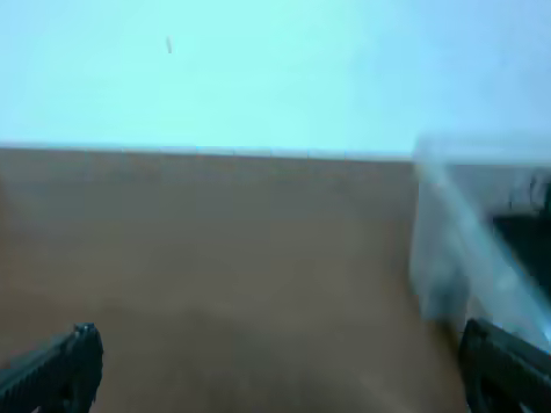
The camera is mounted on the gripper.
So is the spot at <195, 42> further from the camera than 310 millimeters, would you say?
Yep.
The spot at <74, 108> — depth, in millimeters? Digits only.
613
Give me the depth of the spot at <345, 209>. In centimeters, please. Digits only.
47.9
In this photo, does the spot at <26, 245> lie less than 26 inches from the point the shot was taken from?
Yep.
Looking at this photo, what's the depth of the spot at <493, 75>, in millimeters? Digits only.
535
